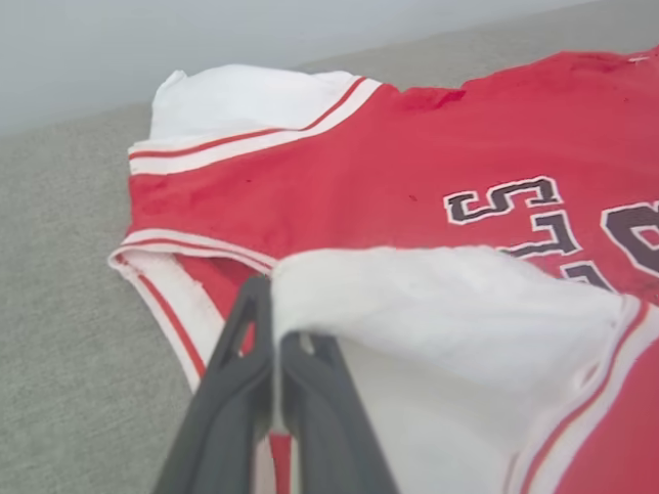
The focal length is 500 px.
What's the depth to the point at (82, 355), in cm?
19.7
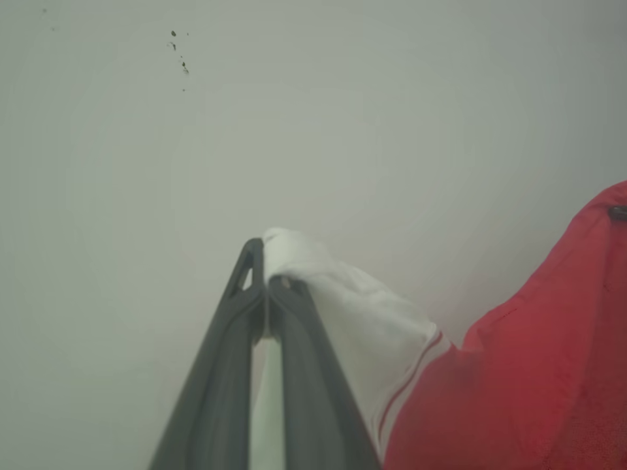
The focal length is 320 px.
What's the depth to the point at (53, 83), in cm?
29.2
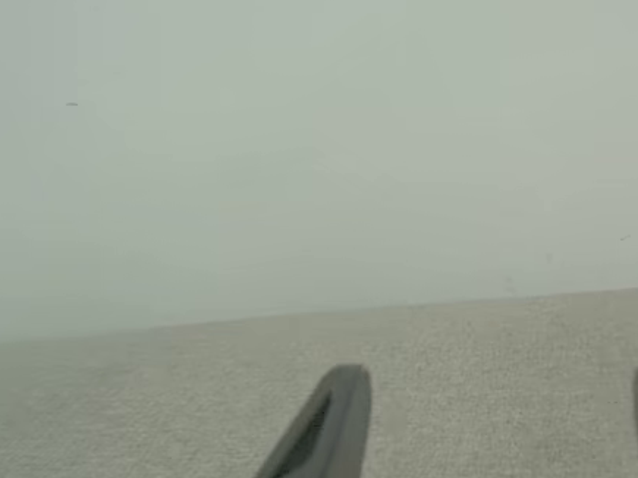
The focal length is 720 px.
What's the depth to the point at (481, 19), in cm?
59.3
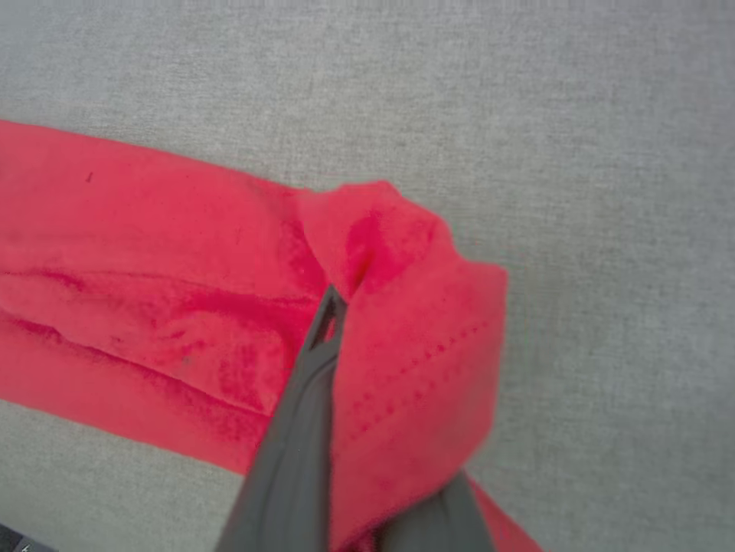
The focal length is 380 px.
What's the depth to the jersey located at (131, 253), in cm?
16.1
